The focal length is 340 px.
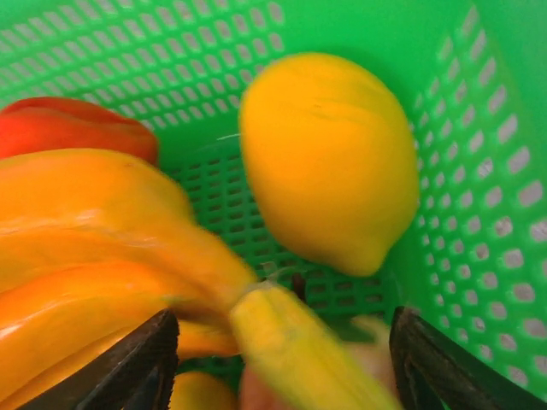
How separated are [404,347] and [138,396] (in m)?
0.064

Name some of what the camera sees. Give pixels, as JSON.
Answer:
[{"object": "blurred yellow banana", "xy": [295, 341]}]

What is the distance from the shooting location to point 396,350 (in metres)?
0.090

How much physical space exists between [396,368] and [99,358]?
2.89 inches

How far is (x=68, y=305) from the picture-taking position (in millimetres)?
99

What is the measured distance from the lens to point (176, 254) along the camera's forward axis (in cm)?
9.3

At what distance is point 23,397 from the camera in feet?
0.347

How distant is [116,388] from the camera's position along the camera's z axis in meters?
0.062

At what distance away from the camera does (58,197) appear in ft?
0.287

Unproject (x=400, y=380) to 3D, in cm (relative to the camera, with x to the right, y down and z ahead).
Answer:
(3.2, 4.6, 8.7)

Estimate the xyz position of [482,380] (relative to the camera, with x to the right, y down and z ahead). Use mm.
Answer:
(36, 30, 57)

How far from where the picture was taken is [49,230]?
85mm

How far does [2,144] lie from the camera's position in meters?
0.117
